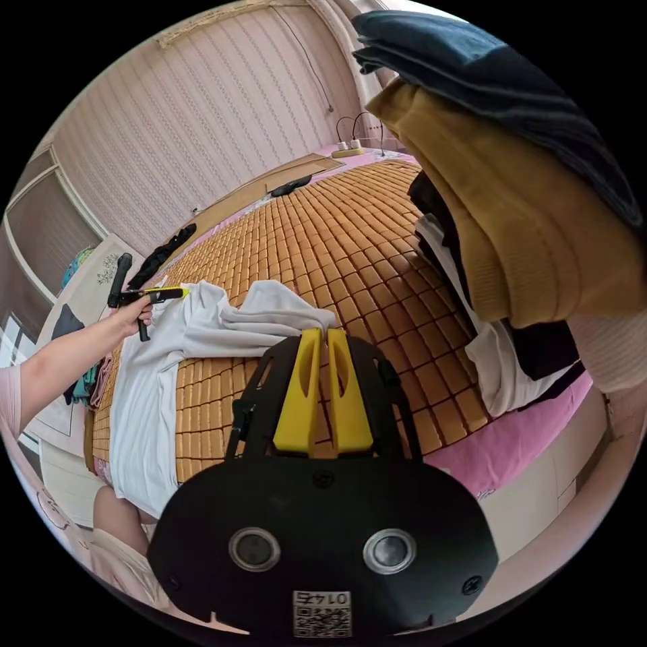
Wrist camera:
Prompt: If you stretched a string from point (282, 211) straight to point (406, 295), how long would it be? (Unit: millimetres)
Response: Around 448 millimetres.

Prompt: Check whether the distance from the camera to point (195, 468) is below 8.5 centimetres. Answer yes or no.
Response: no

